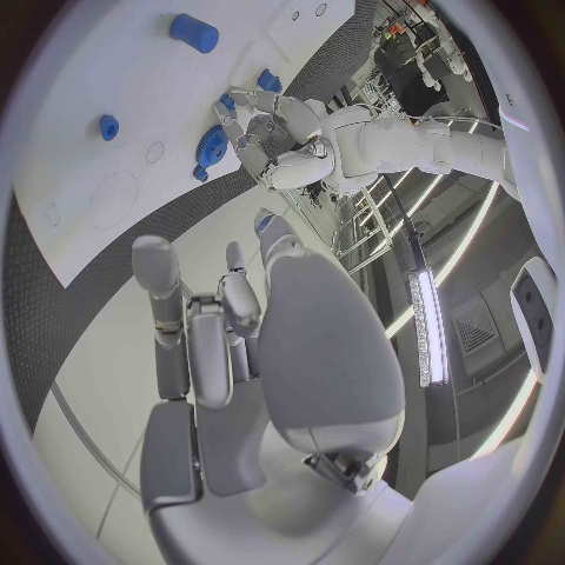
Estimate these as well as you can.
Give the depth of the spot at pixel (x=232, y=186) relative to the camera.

About 0.428 meters.

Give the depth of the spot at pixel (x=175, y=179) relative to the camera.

About 0.193 meters.

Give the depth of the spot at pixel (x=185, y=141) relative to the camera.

About 0.155 meters.

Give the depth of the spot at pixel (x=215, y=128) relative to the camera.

About 0.178 meters.

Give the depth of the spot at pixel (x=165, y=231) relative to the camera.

About 0.267 meters.

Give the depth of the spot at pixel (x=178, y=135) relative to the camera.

About 0.138 meters.

